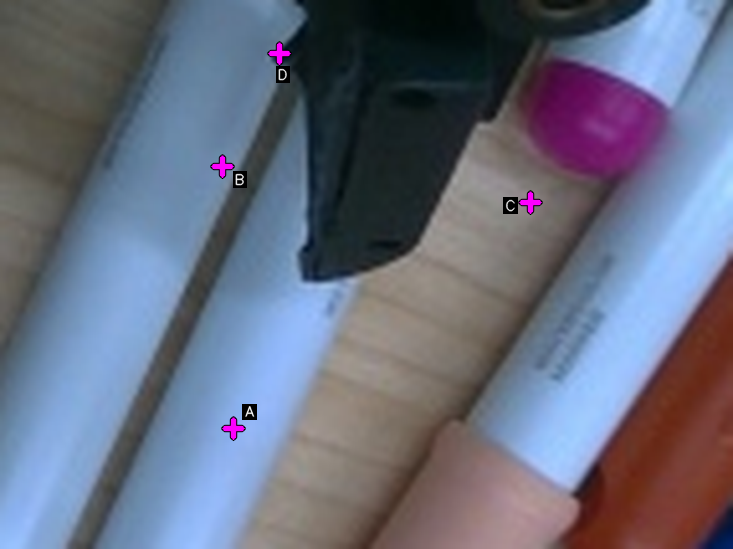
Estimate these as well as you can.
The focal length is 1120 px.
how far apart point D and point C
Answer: 1.6 inches
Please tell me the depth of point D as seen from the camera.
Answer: 4.5 inches
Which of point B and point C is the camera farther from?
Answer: Point C
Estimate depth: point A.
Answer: 4.7 inches
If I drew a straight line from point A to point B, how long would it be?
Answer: 1.1 inches
